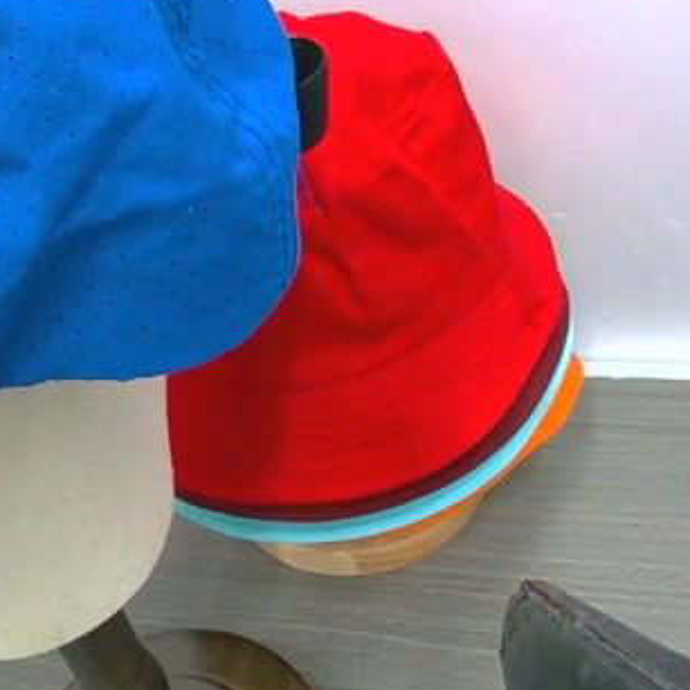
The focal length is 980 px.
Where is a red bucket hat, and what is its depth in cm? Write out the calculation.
Position in the image: (392, 293)
Endpoints: (319, 505), (455, 74)
Apparent size = √((455 - 319)² + (505 - 74)²) = 452 px
True size ≈ 18.6 cm
Depth = focal length · true size / apparent size = 980 · 18.6 / 452 = 40.3 cm
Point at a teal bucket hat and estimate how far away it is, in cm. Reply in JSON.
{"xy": [282, 524], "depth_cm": 44.2}
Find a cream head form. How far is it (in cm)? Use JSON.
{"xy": [12, 524], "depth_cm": 24.9}
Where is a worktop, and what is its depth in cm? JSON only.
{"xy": [684, 515], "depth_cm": 51.8}
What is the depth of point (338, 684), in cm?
49.8
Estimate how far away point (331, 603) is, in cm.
53.2
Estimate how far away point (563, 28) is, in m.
0.473
